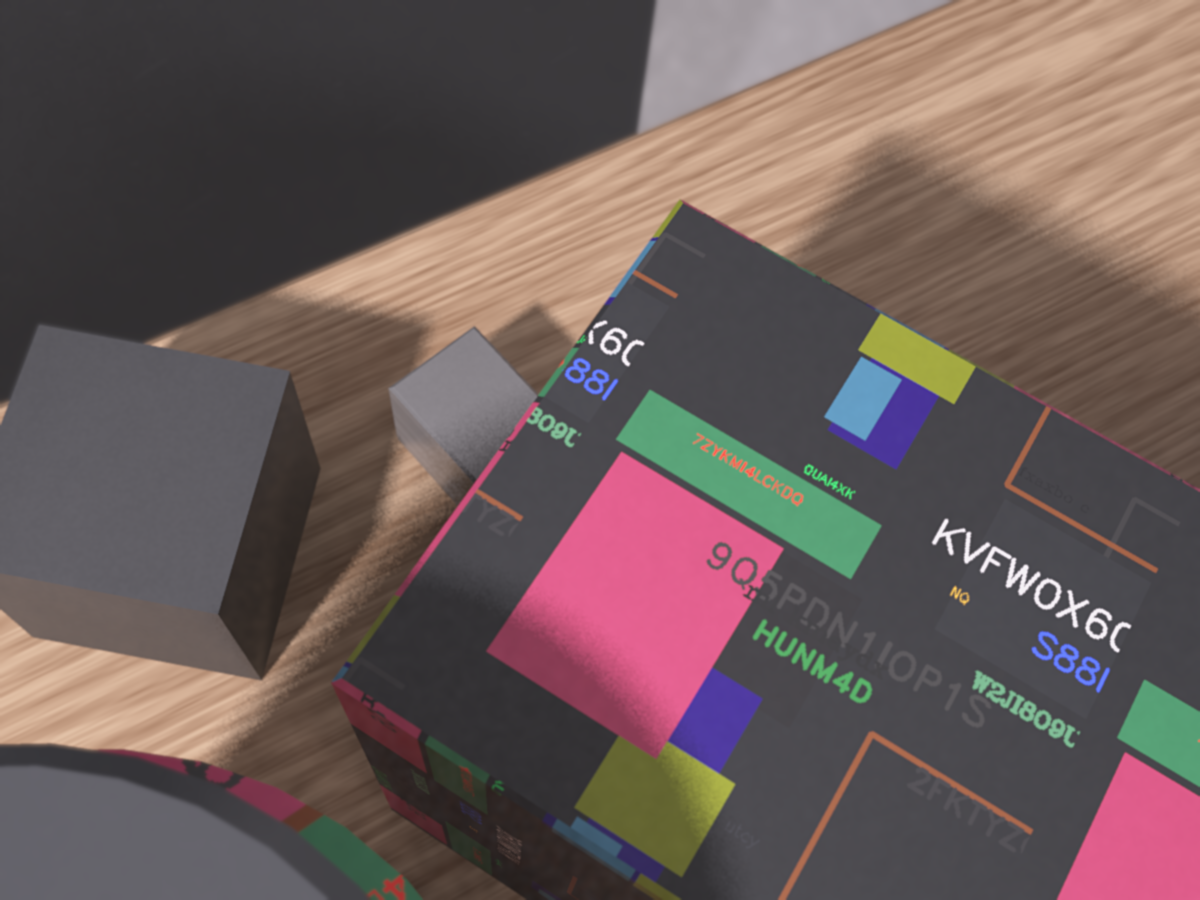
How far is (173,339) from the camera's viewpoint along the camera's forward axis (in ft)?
0.790

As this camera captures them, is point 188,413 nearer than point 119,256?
Yes

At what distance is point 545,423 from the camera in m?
0.149

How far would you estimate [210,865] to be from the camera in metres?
0.096

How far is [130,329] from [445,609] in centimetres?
59.5

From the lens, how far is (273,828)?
3.89 inches

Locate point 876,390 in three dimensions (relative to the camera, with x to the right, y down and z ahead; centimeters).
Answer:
(3.0, -0.7, 15.3)

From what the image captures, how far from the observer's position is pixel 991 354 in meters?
0.250

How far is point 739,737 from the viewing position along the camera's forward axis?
0.451 ft

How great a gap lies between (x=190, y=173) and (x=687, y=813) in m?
0.536

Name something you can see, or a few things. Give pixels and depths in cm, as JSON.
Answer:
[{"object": "block", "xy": [151, 500], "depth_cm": 19.1}]

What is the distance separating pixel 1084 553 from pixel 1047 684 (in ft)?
0.050

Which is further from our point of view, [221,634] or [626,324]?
[221,634]

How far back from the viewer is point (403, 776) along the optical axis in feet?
0.551

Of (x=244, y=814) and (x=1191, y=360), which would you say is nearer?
(x=244, y=814)

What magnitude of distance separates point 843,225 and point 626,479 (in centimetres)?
12.7

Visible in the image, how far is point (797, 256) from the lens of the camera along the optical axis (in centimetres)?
25.5

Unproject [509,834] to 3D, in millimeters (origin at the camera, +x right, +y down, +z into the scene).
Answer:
(-10, 43, 156)
